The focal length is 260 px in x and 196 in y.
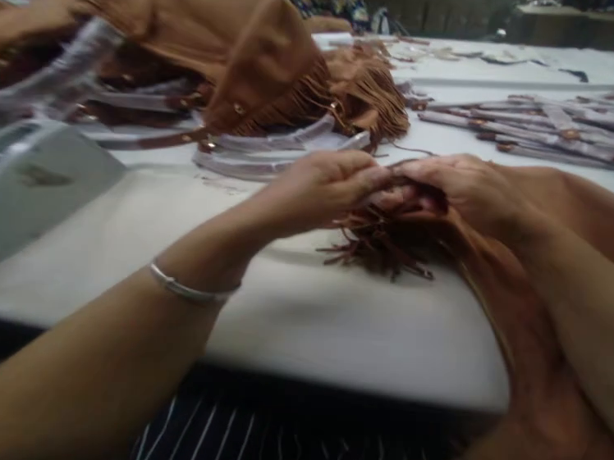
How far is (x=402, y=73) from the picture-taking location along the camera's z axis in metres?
0.719

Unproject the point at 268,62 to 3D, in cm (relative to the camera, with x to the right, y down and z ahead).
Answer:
(-5.8, -33.3, 38.1)

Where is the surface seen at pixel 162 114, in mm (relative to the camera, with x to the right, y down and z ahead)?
(-286, -315, 593)

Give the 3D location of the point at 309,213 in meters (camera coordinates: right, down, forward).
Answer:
(0.003, -0.015, 0.177)

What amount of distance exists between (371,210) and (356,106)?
32.1 cm

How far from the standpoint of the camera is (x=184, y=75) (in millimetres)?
489

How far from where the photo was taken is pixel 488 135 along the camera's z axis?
0.403 m

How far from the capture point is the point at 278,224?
0.179 meters

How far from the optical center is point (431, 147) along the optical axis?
41.8 cm

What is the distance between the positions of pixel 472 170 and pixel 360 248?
165 mm

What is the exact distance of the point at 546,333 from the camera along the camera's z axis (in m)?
0.178

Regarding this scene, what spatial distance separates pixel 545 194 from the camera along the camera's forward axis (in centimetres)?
22.3

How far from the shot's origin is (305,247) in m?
0.311

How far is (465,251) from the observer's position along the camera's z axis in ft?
0.786

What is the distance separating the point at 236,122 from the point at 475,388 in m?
0.513
